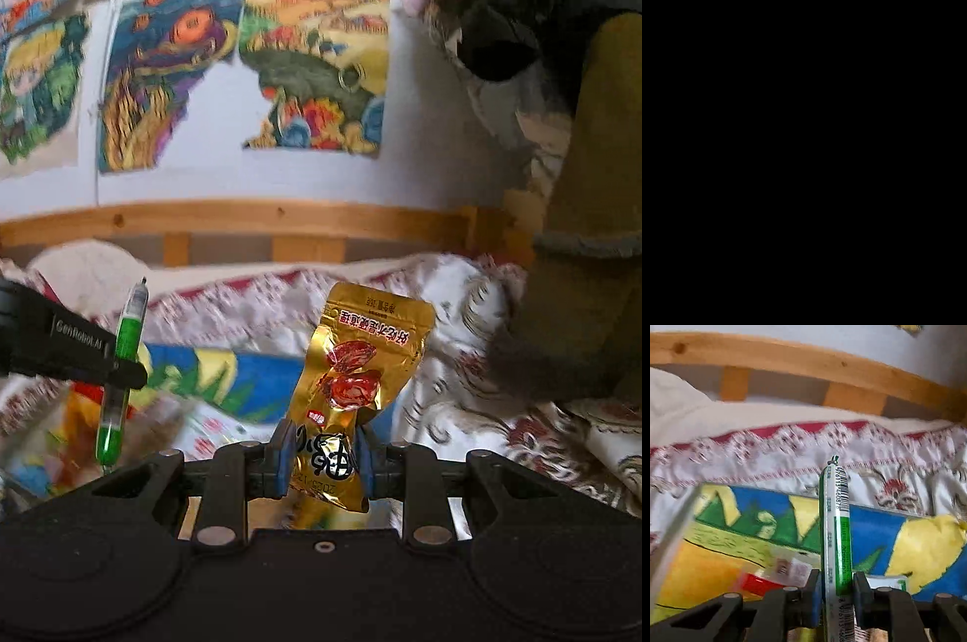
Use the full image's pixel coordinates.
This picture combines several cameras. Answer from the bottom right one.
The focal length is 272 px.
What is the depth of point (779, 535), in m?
0.317
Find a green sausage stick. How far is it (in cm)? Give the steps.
Pixel: (836, 529)
Edge pixels: (821, 554), (851, 552)
Span in pixels = sqrt((851 - 821)^2 + (554 - 552)^2) = 30 px
Physical span: about 1.6 cm
Depth = focal length * physical span / span in pixels = 272 * 1.6 / 30 = 14.5 cm
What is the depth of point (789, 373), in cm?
41.9
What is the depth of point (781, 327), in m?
0.407
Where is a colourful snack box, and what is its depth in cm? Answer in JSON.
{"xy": [927, 551], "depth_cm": 33.8}
